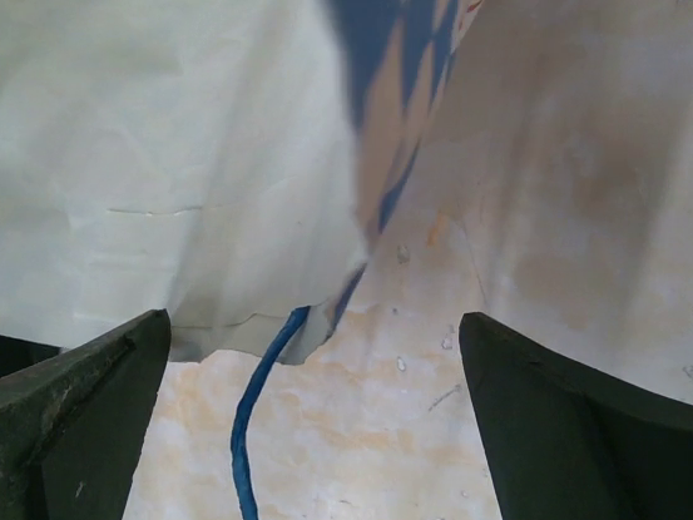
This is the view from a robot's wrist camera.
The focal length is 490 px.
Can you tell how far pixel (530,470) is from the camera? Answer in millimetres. 103 millimetres.
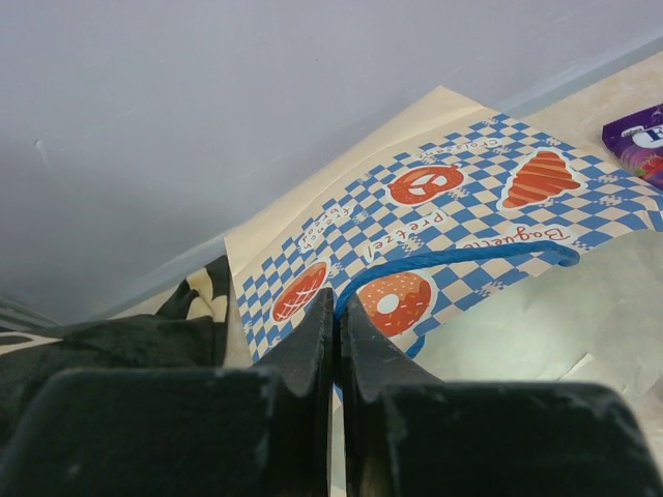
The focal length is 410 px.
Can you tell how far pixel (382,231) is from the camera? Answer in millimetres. 263 millimetres.
